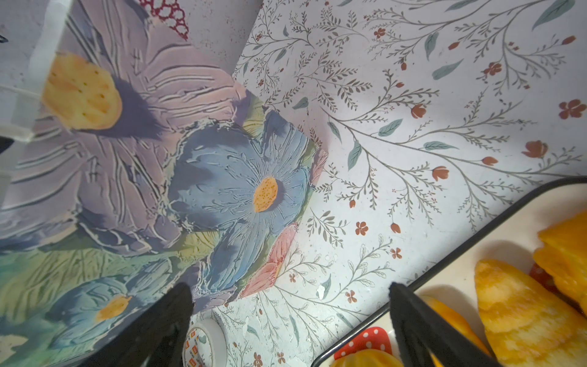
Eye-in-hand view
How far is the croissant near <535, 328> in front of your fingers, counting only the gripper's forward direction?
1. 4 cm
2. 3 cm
2.
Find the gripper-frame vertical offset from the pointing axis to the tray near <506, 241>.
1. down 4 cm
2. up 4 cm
1.
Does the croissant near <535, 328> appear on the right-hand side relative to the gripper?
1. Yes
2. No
1.
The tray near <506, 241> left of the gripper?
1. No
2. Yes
1.
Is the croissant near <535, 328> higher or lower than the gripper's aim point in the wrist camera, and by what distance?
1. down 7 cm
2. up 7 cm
1.
